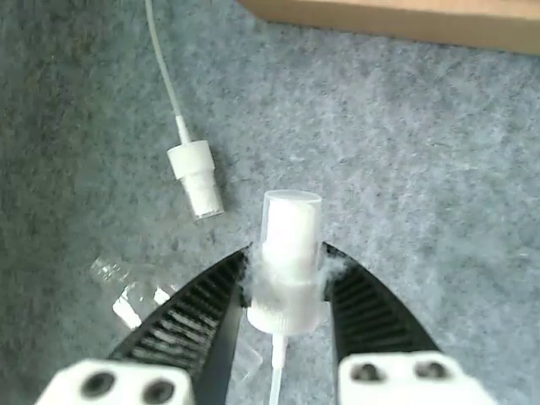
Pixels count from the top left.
<question>Between the surface at <50, 29> and the surface at <370, 169>, what's the distance?</question>
<answer>23.9 cm</answer>
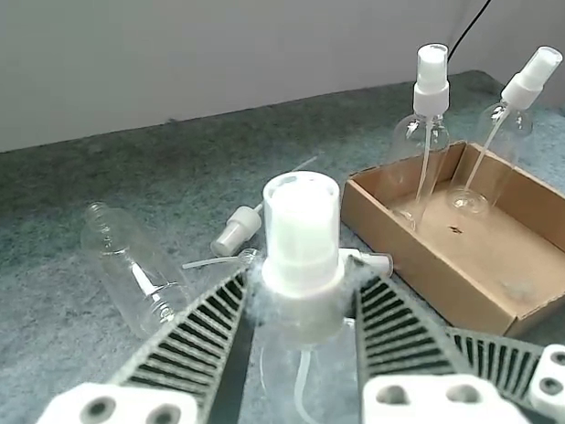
<question>Between the surface at <100, 335> and the surface at <343, 43>, what's the distance?</question>
<answer>44.3 cm</answer>
